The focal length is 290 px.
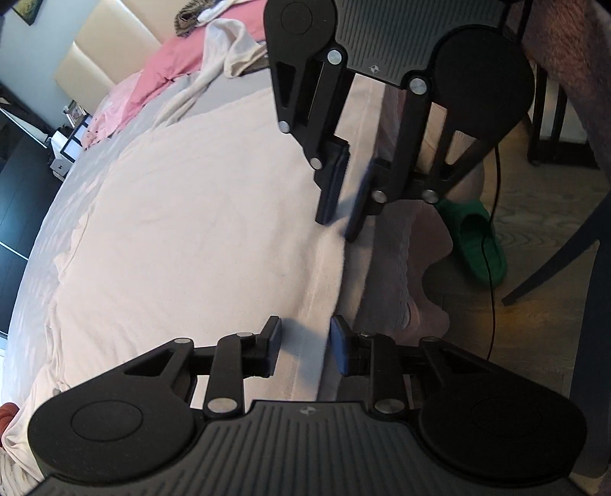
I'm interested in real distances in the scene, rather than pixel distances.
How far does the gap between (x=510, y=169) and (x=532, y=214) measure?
0.16 m

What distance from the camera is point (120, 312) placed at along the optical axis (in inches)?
9.35

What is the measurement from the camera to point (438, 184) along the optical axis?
101 millimetres

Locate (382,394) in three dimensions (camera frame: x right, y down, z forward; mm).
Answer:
(19, 35, 64)

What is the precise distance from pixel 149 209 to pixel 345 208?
0.798ft

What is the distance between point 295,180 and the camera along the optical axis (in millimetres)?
198

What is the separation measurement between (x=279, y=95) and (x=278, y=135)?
123 millimetres

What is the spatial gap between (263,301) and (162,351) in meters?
0.08

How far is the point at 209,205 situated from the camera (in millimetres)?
233

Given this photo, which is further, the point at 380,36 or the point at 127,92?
the point at 127,92

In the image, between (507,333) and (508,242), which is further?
(508,242)

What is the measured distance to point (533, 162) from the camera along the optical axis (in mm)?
584

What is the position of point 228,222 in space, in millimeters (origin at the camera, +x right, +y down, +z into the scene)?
(-59, -25, 210)

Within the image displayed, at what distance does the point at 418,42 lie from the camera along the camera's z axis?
70 mm

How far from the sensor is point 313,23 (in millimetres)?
84

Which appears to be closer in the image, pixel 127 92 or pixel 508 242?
pixel 508 242

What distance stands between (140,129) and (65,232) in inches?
14.00

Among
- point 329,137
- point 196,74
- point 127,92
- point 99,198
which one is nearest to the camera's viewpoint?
point 329,137

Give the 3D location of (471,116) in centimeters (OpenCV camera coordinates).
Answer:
(5.5, -4.6, 7.6)

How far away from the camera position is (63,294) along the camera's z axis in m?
0.38

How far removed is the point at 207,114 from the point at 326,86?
29.8 centimetres

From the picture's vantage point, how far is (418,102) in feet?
0.28

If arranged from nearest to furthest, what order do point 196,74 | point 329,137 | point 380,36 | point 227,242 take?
point 380,36, point 329,137, point 227,242, point 196,74
